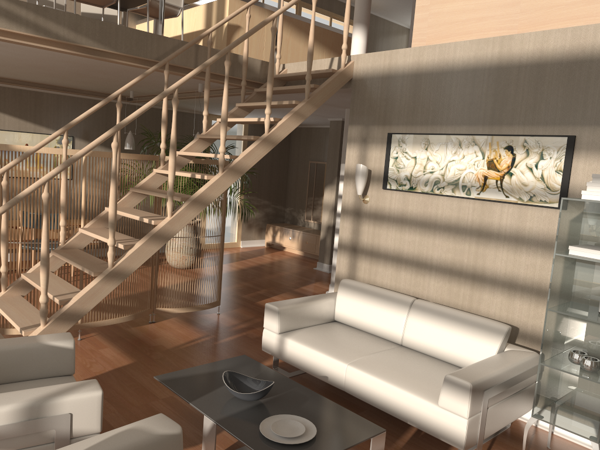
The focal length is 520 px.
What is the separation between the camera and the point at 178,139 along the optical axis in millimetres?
8706

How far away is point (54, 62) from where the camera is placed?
17.1 feet

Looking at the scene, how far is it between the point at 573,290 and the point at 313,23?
2.89 m

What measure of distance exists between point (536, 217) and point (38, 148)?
367 centimetres

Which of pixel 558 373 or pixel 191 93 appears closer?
pixel 558 373

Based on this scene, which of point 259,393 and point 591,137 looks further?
point 591,137

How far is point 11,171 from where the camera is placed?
161 inches

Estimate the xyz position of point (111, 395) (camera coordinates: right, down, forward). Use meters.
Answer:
(-1.29, 1.17, 3.55)

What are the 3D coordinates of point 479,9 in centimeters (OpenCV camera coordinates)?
(141, -170, 408)

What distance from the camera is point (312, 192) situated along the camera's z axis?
9.95 meters

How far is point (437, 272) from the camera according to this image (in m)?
4.19

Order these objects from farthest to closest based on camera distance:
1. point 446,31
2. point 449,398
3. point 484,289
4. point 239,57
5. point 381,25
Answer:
1. point 381,25
2. point 239,57
3. point 446,31
4. point 484,289
5. point 449,398

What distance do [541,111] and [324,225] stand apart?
4.93 meters

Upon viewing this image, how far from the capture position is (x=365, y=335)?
13.2ft

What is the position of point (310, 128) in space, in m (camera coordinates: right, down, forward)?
(0.20, -1.85, 9.98)

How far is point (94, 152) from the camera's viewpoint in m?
4.36

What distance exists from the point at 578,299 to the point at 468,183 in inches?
46.6

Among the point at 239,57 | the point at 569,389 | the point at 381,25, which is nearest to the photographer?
the point at 569,389

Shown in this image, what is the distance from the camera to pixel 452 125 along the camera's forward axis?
4.06 meters

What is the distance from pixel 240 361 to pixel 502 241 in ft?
6.77

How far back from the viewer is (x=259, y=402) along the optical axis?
2.98m

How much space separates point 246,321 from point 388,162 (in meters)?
2.22

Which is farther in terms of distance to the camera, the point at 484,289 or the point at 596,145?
the point at 484,289
